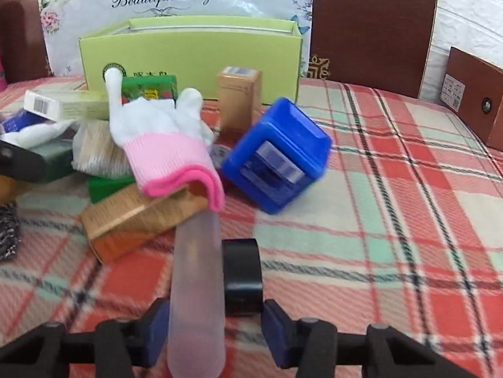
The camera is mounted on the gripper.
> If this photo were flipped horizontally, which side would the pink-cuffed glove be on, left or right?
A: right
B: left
A
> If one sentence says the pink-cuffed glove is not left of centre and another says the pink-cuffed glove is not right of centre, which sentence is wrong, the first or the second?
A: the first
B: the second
A
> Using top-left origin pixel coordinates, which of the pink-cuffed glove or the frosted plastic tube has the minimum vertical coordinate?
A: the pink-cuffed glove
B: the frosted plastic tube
A
